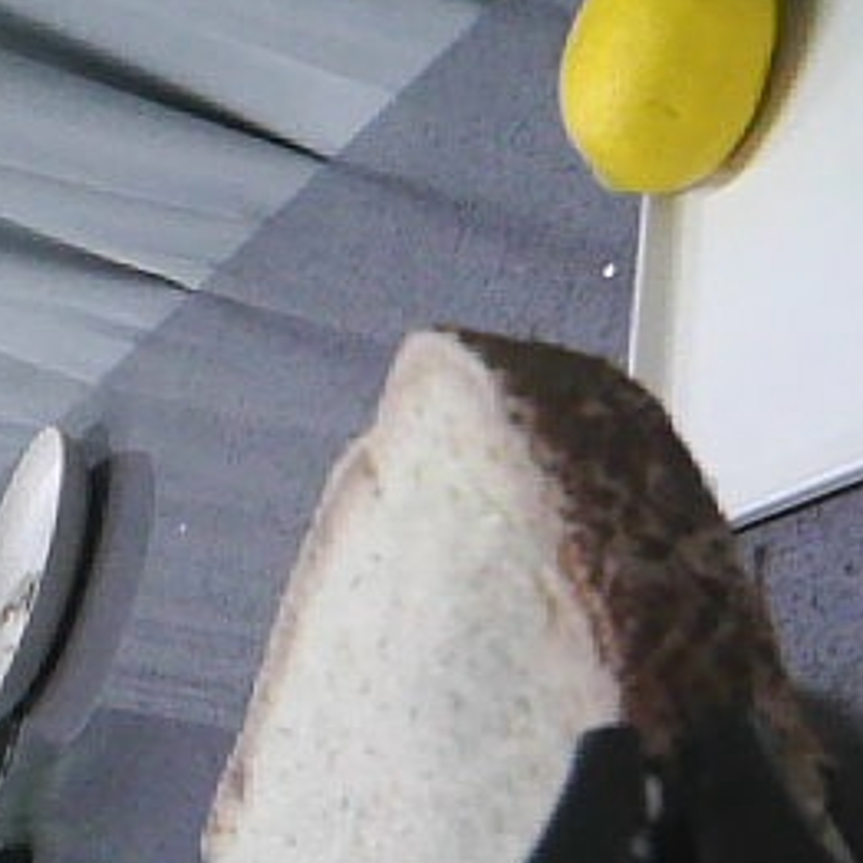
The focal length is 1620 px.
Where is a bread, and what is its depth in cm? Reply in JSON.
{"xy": [515, 578], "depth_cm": 14.8}
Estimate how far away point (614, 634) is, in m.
0.129
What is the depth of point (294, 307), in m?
0.877
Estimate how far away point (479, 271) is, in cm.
67.7
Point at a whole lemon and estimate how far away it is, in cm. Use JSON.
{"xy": [670, 51], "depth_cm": 48.0}
